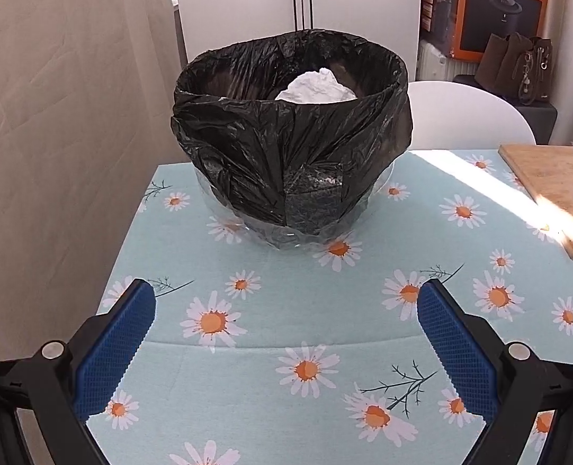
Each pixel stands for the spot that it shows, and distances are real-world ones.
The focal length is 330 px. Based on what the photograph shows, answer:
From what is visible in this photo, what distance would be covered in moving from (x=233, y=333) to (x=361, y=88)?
32.2 cm

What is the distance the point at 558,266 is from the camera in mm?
309

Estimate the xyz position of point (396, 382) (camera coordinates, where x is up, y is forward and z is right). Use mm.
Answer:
(-136, 257, 96)

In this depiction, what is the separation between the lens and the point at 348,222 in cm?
33.5

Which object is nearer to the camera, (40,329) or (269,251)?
(269,251)

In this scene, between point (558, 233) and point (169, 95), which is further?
point (169, 95)

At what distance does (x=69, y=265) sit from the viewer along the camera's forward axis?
531 mm

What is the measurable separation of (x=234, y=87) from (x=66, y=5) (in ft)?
1.486

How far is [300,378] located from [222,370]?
2.77 inches

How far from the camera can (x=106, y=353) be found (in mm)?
76

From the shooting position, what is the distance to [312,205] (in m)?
0.276

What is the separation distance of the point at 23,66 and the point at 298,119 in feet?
1.642

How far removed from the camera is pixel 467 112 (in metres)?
0.519

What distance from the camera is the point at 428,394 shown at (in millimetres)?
244

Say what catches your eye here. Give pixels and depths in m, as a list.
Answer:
- wooden cutting board (556, 185): 0.384 m
- bin (292, 135): 0.231 m
- crumpled white paper (316, 89): 0.326 m
- daisy-print tablecloth (302, 418): 0.243 m

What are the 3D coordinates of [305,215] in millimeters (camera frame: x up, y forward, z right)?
(15, 286, 17)

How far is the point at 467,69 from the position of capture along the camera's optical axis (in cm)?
98.5

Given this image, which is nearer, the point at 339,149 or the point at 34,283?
the point at 339,149
